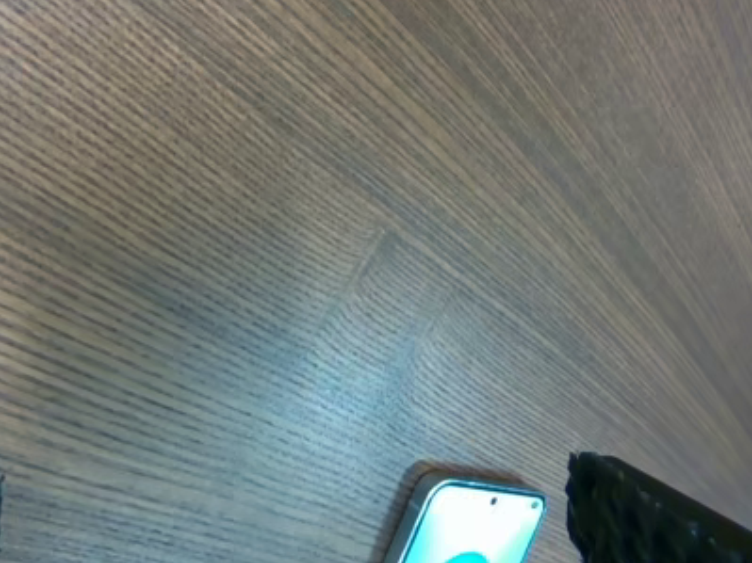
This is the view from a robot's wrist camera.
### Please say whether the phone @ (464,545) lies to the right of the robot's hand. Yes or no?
Yes.

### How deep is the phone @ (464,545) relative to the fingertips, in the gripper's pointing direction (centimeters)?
Looks like 8.2cm.

